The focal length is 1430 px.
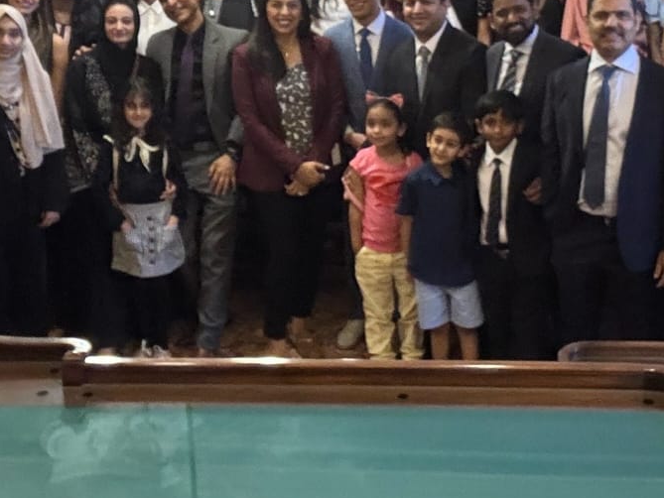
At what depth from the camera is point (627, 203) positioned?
512cm

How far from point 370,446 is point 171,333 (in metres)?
3.67

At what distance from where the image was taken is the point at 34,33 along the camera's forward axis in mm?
6481

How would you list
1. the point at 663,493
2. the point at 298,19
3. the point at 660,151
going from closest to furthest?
the point at 663,493
the point at 660,151
the point at 298,19

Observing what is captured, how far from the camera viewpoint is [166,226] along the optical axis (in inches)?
236

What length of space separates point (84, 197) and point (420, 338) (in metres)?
1.54

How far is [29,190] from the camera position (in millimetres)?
5865

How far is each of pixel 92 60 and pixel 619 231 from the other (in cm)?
229

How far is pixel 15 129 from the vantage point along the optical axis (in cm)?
573

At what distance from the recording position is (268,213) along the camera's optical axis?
244 inches

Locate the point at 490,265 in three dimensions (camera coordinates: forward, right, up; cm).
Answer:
(559, 62, -6)

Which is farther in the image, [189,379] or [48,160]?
[48,160]

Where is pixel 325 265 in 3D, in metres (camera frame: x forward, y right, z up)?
(7.32, -0.03, -0.08)

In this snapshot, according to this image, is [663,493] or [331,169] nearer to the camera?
[663,493]

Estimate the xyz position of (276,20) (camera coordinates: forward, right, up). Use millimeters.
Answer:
(5979, -233, 964)

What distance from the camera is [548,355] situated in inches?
223

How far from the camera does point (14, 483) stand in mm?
2834

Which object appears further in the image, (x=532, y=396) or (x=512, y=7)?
(x=512, y=7)

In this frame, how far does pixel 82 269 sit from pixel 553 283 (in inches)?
80.7

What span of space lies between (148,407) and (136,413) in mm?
28

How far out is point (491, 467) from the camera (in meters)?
2.84

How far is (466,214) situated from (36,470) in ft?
9.77

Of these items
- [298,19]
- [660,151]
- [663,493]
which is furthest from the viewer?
[298,19]
